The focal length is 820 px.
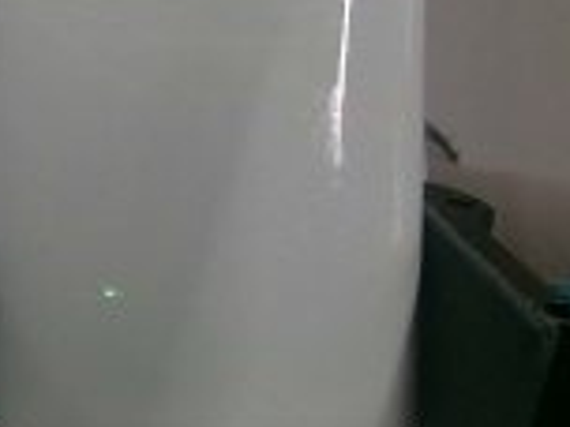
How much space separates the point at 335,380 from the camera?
0.095m

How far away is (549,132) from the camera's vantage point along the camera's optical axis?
1.249 meters

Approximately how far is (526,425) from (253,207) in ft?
0.114

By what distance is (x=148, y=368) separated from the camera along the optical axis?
0.300 feet

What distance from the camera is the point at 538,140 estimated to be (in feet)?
4.058

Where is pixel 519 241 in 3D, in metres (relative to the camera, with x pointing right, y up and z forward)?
(0.125, -0.016, 0.485)

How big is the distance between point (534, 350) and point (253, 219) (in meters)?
0.031

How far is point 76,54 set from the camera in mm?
89

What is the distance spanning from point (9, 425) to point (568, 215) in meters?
0.444

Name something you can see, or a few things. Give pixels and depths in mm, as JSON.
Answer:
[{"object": "charger", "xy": [193, 196], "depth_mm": 91}]

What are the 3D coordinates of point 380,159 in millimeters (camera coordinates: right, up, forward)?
(10, 6, 95)

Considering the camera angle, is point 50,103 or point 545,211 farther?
point 545,211

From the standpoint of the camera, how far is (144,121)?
0.297ft

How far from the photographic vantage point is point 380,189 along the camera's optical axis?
0.095 metres

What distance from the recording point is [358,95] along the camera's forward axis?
0.094 m

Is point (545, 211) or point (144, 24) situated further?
point (545, 211)

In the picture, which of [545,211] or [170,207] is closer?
[170,207]
